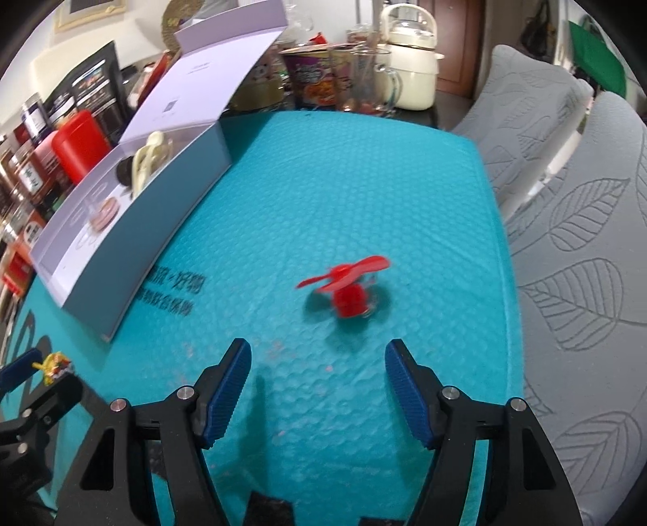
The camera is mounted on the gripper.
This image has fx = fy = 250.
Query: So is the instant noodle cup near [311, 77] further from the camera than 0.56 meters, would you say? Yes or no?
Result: no
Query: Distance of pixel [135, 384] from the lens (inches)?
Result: About 5.1 inches.
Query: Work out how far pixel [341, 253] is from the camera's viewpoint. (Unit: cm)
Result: Around 17.0 centimeters.
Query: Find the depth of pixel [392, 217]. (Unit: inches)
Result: It's about 7.1 inches away.
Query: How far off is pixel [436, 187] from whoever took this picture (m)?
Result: About 0.192 meters from the camera.
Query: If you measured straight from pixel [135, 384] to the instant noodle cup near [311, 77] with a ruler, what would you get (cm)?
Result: Best guess: 44.4 centimeters.
